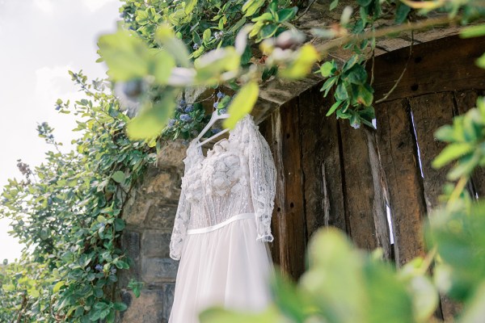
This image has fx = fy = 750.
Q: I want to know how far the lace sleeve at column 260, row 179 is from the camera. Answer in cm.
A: 273.6 centimetres.
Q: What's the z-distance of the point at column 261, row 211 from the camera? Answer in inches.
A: 104.3 inches.
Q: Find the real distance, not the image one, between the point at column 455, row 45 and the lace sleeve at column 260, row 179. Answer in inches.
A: 33.5 inches.
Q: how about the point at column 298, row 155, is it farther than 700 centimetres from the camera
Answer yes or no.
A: No.
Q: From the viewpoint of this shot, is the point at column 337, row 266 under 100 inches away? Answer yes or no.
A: Yes.
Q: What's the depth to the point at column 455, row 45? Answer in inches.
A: 106.3 inches.
